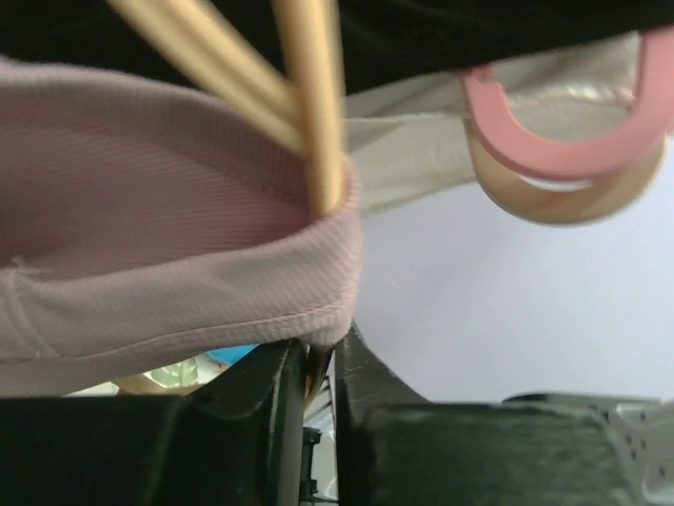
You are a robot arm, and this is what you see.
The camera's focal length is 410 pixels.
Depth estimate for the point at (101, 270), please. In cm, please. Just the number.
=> 13.4
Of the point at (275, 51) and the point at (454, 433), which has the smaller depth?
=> point at (454, 433)
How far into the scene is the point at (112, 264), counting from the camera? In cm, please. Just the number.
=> 13.4
